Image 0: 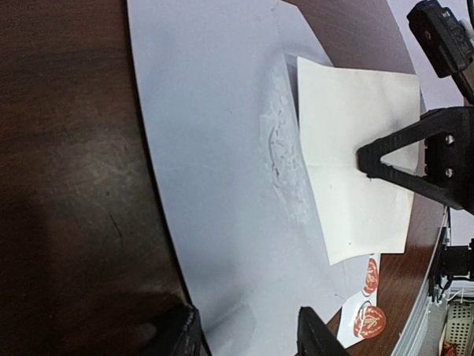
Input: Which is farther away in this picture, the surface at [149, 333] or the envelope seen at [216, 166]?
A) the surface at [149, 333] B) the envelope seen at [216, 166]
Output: B
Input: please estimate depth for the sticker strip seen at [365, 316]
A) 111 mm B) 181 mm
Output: B
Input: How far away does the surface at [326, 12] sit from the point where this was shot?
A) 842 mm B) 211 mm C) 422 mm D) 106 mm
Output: B
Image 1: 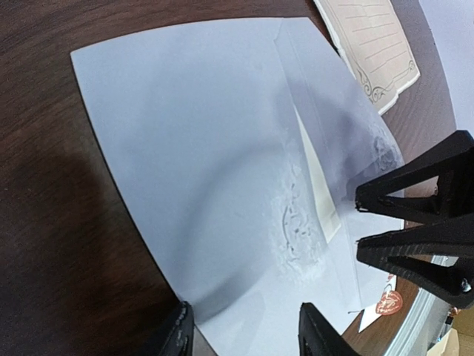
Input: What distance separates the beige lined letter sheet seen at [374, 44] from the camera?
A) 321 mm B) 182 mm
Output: B
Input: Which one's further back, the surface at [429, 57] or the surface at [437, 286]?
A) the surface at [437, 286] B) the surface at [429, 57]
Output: B
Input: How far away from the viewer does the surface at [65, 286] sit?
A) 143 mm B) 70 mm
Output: B
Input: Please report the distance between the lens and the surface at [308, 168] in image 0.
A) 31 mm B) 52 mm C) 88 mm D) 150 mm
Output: D
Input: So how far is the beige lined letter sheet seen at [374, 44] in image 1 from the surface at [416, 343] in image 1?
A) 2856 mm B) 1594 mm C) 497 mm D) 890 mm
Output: C
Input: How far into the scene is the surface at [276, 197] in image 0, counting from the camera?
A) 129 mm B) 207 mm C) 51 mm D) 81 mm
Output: A
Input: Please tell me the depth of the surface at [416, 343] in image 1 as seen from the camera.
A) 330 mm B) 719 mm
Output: A
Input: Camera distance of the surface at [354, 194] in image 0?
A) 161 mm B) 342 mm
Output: A
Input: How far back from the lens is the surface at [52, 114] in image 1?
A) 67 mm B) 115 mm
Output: A
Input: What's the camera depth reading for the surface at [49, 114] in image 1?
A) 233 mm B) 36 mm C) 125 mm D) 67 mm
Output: D
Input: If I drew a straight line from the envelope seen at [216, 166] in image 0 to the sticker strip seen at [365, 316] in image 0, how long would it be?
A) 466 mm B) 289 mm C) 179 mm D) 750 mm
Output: C
